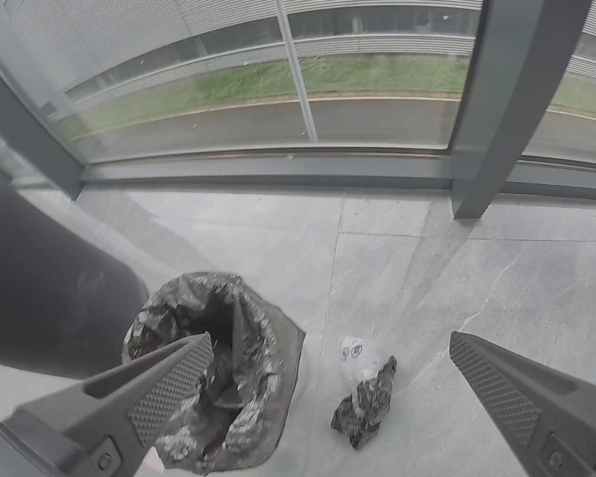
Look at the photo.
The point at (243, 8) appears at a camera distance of 33.0 cm.
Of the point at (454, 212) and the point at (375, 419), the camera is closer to the point at (375, 419).
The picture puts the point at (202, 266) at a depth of 60.2 cm.
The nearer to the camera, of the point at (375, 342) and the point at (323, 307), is the point at (375, 342).
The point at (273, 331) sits 27.0 cm from the camera.
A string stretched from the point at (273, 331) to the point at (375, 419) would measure 26.4 cm.
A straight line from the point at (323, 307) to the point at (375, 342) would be 12.3 cm long.
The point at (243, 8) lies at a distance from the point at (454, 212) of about 57.4 cm.
